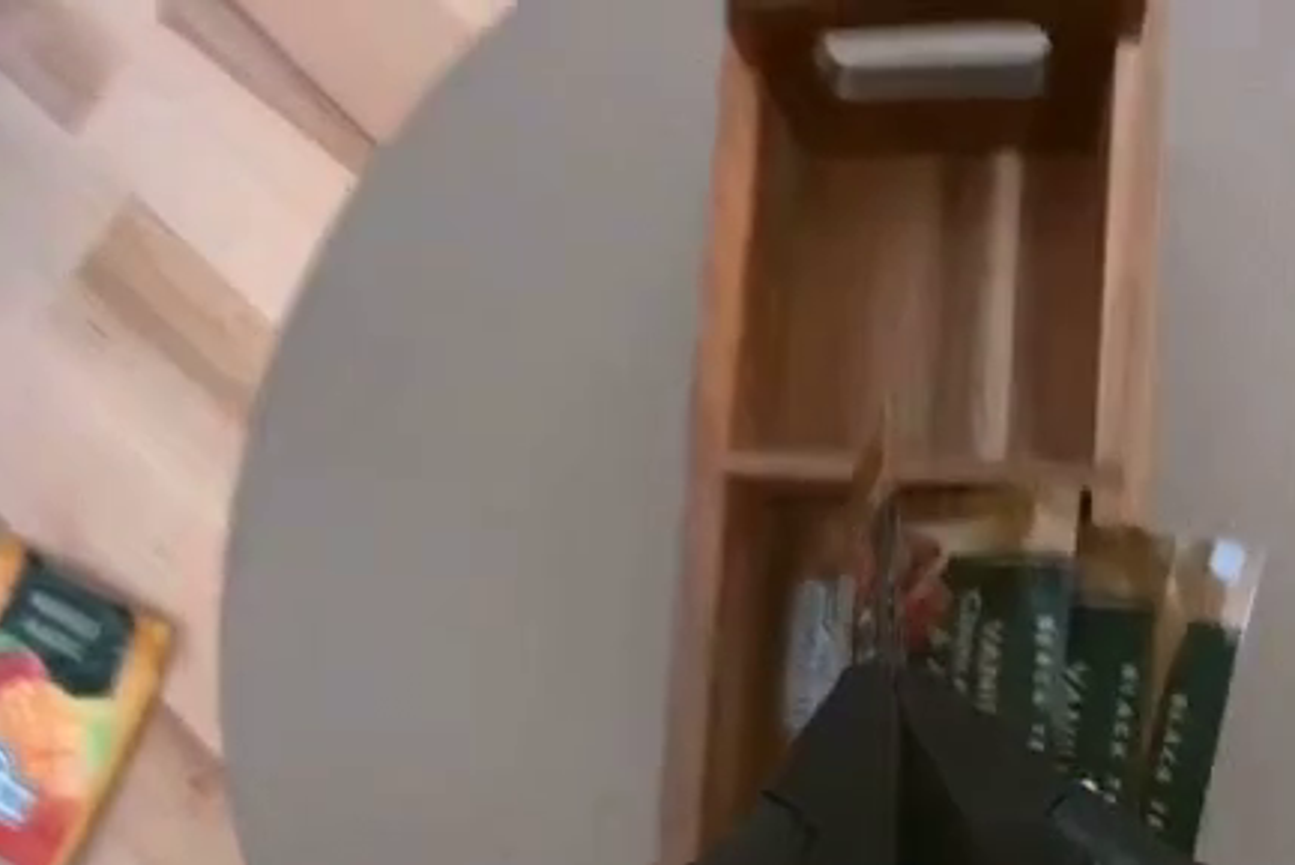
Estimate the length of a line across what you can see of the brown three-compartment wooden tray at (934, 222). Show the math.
True size ≈ 7.9 cm
Edges: (691, 421), (1147, 457)
Size in the image = √((1147 - 691)² + (457 - 421)²) = 457 px
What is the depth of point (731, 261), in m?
0.176
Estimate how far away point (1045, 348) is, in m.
0.196
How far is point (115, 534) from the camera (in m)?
0.257
